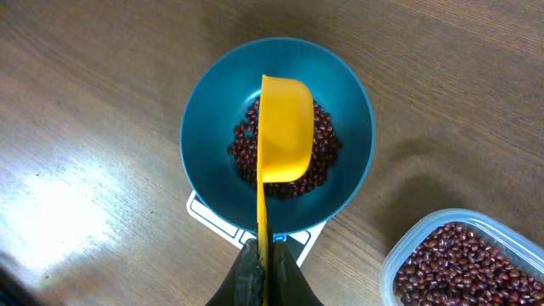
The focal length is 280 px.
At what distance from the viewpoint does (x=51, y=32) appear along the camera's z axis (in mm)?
433

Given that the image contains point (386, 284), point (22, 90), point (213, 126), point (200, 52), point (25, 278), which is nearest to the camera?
point (386, 284)

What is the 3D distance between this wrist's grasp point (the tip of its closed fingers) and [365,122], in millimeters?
165

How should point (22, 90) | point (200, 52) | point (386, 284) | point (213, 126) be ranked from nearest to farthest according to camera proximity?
1. point (386, 284)
2. point (213, 126)
3. point (200, 52)
4. point (22, 90)

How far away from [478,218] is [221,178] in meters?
0.227

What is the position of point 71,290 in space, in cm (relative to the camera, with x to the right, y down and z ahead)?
(-27.9, 19.5, 38.5)

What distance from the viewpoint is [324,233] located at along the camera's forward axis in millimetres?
316

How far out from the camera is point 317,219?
225 mm

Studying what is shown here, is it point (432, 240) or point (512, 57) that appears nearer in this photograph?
point (432, 240)

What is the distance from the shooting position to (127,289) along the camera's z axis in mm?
366

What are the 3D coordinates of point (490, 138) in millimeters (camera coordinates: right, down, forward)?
(233, -14, 288)

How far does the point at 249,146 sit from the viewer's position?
0.982 ft

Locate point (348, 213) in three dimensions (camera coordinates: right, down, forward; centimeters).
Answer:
(8.9, 7.0, 31.2)

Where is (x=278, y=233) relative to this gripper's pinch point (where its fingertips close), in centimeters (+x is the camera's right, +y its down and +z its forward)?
(0.7, 3.1, 13.0)

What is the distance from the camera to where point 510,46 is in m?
0.291

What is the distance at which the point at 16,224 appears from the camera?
0.416m

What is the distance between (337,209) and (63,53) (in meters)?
0.471

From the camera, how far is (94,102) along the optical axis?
0.403 metres

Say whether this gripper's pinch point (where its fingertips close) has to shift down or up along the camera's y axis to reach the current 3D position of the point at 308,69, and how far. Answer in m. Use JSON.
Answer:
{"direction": "up", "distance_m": 0.114}

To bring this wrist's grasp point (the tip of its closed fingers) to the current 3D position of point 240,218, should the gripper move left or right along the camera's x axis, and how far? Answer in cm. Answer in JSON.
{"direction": "left", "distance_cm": 2.5}

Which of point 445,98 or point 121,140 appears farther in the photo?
point 121,140

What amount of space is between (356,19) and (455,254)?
273 millimetres

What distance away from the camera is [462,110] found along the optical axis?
11.64 inches

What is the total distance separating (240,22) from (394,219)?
307 mm

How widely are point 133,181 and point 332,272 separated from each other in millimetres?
283

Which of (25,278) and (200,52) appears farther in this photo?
(25,278)

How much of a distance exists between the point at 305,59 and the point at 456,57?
0.182 meters
